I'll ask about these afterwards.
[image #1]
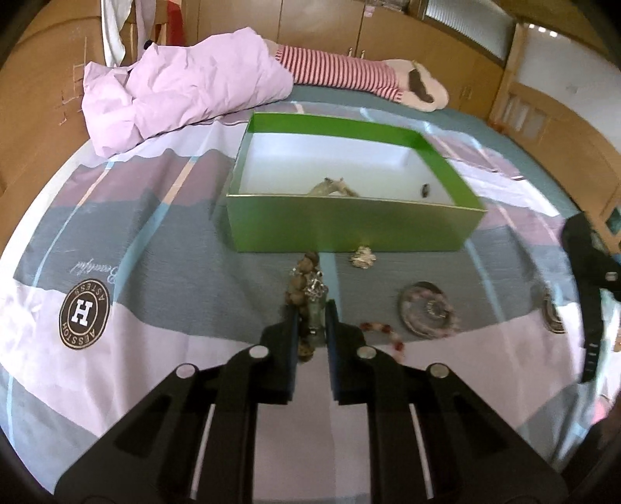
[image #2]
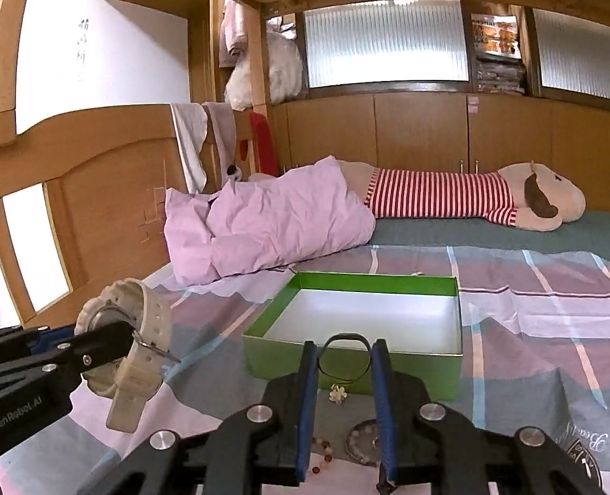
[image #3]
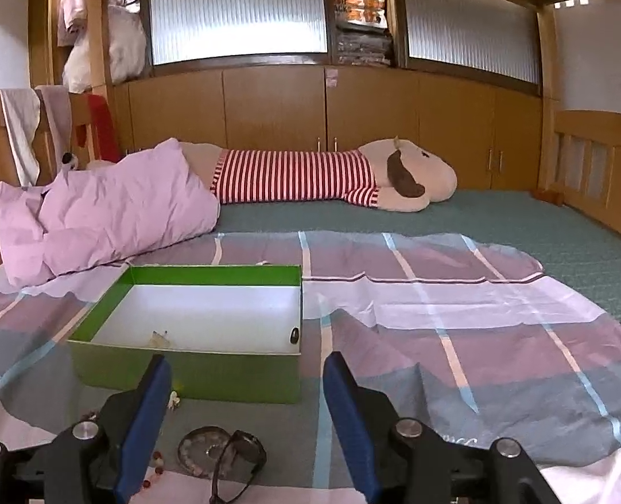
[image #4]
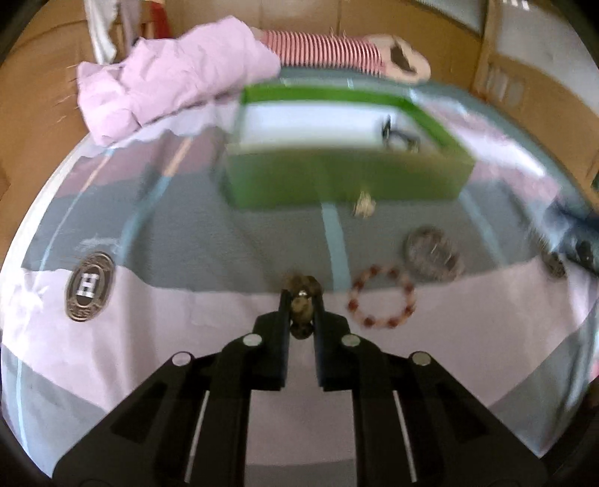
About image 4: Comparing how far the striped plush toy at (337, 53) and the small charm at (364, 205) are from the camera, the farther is the striped plush toy.
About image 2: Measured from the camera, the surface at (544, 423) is 25.1 cm away.
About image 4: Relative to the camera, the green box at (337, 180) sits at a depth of 20.9 cm.
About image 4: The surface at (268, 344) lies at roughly 7.8 cm from the camera.
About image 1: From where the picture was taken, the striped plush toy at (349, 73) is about 75.8 cm away.
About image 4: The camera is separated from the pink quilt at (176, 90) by 36.2 cm.
